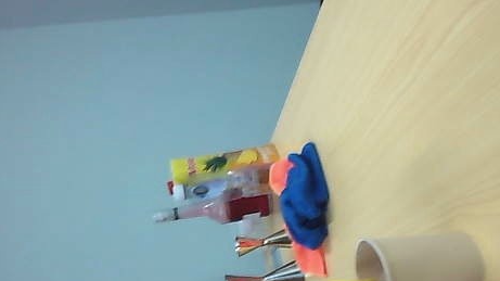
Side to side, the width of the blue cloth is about 8.1 cm.
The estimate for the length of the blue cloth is 16.7 cm.
